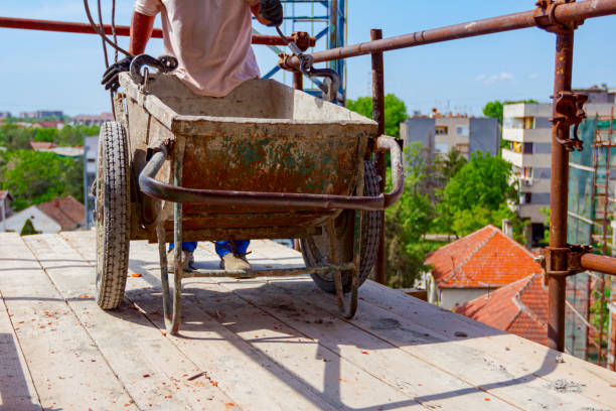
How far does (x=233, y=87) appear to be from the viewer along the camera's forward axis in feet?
12.2

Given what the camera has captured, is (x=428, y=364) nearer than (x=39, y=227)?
Yes

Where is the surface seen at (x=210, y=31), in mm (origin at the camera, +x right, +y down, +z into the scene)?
(-525, -939, 3623)

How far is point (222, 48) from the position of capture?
12.0 ft

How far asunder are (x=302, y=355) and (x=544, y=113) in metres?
56.8

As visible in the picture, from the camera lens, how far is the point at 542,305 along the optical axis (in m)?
22.8

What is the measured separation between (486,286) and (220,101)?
99.8 feet

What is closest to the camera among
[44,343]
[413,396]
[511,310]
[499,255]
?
[413,396]

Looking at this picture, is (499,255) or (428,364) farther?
(499,255)

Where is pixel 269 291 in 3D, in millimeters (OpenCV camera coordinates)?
(-211, 469, 3650)

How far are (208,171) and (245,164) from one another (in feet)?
0.49

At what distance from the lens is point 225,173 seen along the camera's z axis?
2713mm

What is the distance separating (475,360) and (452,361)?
0.09 meters

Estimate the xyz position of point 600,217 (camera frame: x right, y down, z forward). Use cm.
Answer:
(916, 36, 2098)

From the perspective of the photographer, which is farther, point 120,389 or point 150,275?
point 150,275

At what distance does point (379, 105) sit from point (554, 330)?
1.83 metres

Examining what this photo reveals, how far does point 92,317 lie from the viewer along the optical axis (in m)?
3.04

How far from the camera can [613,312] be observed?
579 inches

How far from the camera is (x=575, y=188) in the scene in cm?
2191

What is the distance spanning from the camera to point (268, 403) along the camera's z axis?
212 cm

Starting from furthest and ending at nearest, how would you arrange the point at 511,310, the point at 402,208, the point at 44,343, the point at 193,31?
1. the point at 402,208
2. the point at 511,310
3. the point at 193,31
4. the point at 44,343

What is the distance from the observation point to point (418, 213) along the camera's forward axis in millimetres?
48156

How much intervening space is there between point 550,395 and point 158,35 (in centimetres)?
395
